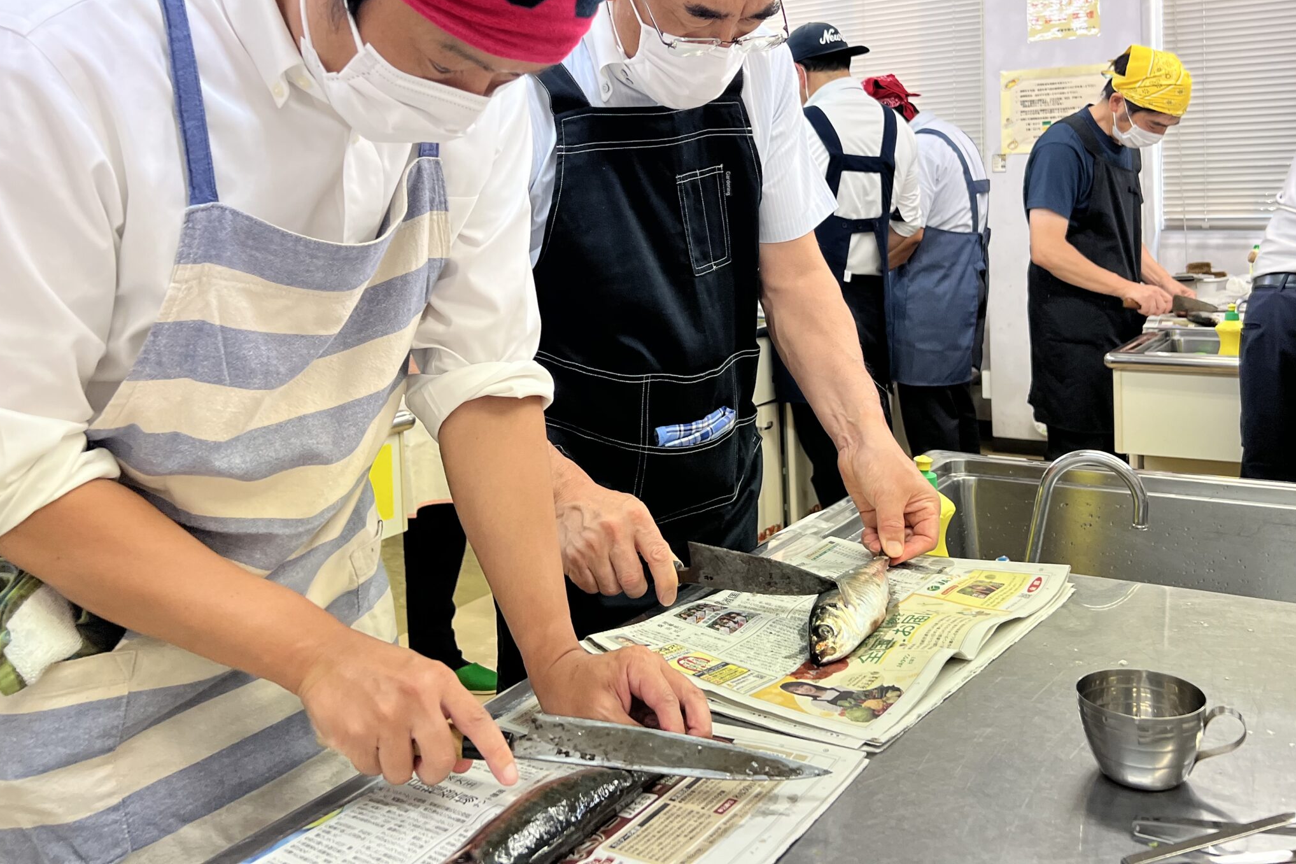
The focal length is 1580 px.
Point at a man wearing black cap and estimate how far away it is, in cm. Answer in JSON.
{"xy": [860, 212], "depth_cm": 429.4}
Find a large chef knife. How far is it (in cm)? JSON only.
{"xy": [645, 752], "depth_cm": 126.7}
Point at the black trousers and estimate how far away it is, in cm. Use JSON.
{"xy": [877, 369], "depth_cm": 436.7}
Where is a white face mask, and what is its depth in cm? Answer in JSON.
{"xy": [388, 95], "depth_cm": 123.6}
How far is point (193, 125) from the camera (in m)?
1.200
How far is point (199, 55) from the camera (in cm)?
122.6
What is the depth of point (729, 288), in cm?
196.4
